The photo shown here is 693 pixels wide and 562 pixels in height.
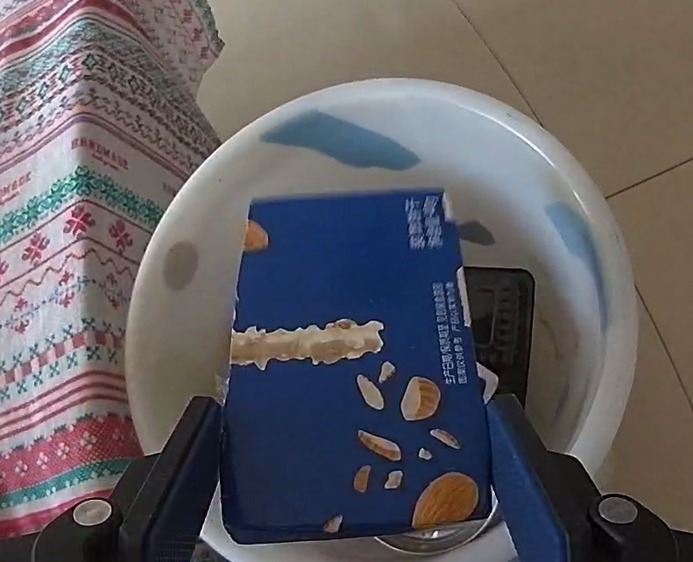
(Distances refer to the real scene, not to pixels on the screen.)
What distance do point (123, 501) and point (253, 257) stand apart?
0.07 m

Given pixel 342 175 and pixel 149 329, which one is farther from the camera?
pixel 342 175

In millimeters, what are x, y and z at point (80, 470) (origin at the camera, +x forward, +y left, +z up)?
(175, 99, -71)

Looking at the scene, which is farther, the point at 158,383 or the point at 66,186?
the point at 66,186

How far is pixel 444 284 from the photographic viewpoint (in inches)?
4.87

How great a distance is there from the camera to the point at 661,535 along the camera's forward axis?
66mm

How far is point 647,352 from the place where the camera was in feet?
1.35

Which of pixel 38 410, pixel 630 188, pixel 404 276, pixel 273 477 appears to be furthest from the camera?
pixel 630 188

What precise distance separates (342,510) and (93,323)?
0.14 metres

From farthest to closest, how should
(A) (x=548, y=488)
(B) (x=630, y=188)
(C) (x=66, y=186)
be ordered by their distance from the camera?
1. (B) (x=630, y=188)
2. (C) (x=66, y=186)
3. (A) (x=548, y=488)

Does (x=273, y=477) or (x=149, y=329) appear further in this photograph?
(x=149, y=329)

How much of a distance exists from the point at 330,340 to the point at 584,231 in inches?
3.75

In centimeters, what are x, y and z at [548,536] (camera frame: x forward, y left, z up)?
(7.2, -3.1, -3.9)

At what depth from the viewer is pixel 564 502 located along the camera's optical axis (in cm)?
7.7

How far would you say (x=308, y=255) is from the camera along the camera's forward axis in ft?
0.41

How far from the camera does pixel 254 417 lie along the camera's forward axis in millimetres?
109

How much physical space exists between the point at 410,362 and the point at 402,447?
0.02 metres

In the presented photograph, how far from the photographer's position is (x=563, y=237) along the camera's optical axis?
7.35 inches

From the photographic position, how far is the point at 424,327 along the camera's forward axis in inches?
4.69

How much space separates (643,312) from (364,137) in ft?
1.10

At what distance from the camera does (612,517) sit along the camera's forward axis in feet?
0.23

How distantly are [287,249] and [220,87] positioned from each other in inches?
23.68

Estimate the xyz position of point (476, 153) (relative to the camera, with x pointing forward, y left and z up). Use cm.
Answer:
(20.2, -5.0, 5.0)
